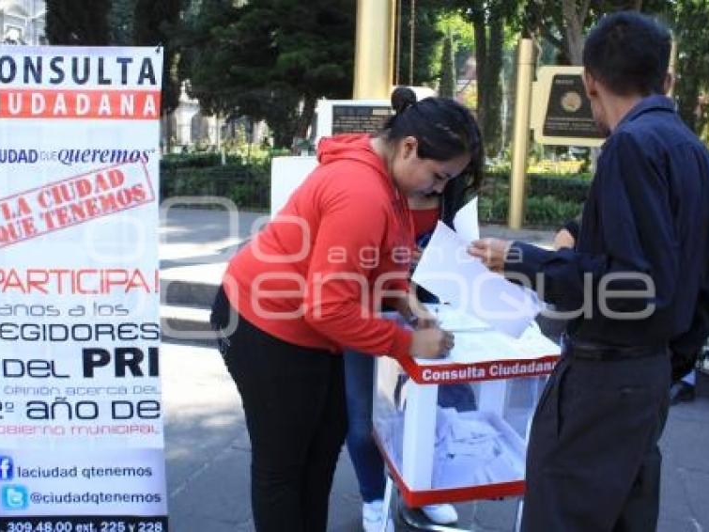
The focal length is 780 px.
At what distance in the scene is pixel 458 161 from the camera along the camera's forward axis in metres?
2.02

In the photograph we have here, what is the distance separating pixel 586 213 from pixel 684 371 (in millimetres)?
593

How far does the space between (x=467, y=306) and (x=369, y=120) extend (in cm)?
364

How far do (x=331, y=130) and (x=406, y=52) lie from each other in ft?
35.3

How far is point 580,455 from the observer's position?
1897mm

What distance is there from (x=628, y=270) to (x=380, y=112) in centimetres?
403

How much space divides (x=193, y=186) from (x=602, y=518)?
13.0 meters

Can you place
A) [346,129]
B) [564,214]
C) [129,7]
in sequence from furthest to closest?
[129,7]
[564,214]
[346,129]

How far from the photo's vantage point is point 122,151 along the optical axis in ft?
8.30

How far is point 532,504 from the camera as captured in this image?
1.98m

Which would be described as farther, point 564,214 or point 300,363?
point 564,214

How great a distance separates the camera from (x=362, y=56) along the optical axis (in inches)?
250

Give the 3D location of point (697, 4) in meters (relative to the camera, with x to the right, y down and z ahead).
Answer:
(6.96, -5.31, 15.89)

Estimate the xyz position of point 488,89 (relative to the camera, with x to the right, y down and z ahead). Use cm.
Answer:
(406, -533, 2364)

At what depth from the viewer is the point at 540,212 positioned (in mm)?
11434

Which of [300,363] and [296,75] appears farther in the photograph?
[296,75]

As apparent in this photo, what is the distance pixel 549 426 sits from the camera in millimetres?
1946

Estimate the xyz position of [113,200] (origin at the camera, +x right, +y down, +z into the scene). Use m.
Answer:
(-0.79, -0.21, 2.56)

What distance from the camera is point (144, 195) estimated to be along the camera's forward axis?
257cm

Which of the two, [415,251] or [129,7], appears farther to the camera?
[129,7]

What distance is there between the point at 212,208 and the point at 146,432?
35.4 ft

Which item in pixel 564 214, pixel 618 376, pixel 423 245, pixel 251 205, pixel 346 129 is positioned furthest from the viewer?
pixel 251 205

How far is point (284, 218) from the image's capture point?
2.11 meters
